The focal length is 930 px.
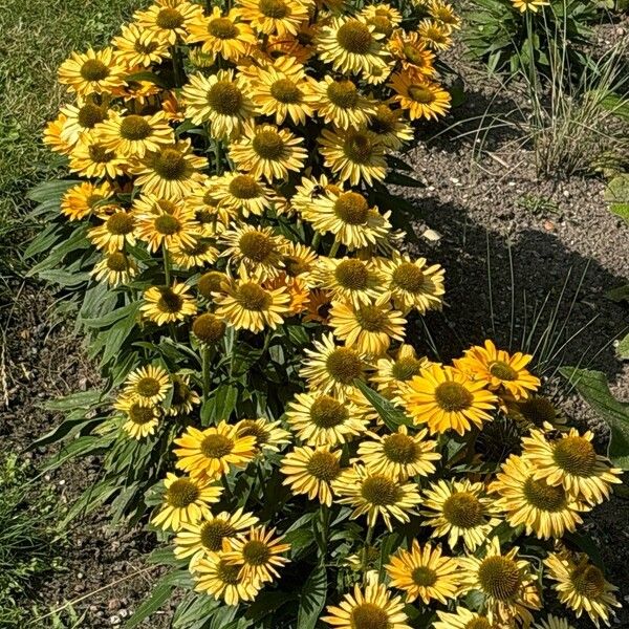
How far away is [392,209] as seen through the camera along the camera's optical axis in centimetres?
330

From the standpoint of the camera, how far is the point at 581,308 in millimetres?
4039

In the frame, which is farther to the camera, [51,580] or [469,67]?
[469,67]

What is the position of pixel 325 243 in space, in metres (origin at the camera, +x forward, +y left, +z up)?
(3.04, -0.04, 0.23)

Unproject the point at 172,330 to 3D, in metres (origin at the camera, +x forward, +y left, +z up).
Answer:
(2.79, 0.43, -0.05)

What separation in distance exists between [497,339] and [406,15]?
155 cm

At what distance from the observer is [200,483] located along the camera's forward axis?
2.29 metres

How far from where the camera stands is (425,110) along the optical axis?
3.11m

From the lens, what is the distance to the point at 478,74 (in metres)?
5.20

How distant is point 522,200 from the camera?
4.50 metres

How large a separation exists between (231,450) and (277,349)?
57 cm

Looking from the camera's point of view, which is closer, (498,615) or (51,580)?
(498,615)

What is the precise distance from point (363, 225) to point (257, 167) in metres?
0.36

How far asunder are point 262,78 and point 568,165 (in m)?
2.31

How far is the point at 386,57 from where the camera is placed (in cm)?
296

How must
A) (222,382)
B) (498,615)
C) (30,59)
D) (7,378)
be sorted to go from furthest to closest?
(30,59), (7,378), (222,382), (498,615)

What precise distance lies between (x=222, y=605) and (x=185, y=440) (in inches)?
18.6

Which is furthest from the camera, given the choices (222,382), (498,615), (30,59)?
(30,59)

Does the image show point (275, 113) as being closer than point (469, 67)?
Yes

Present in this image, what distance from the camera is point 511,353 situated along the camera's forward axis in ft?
12.2

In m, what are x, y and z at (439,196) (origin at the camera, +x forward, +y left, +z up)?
(4.50, -0.61, 0.57)

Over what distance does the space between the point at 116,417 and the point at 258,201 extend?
34.7 inches

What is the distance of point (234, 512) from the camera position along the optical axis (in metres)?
2.45
